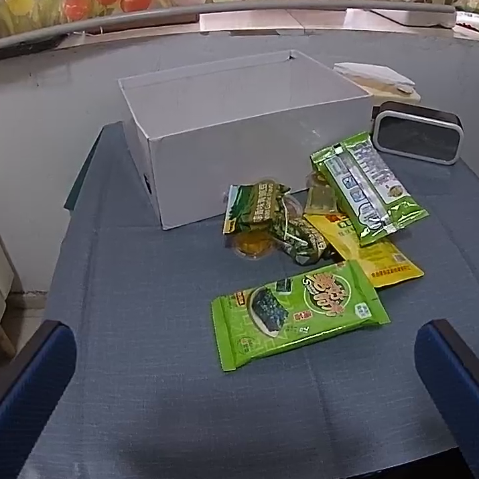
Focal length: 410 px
Operator: If a strip of tape covers one side edge of the picture far enough to hide the yellow packet at <384, 264> but not the green seaweed packet at <291, 313>, which edge is it on: right or left?
Robot: Right
Operator: Between the yellow packet at <384, 264> and the green seaweed packet at <291, 313>, which would min() with key set to pixel x return, the green seaweed packet at <291, 313> or the yellow packet at <384, 264>?
Robot: The green seaweed packet
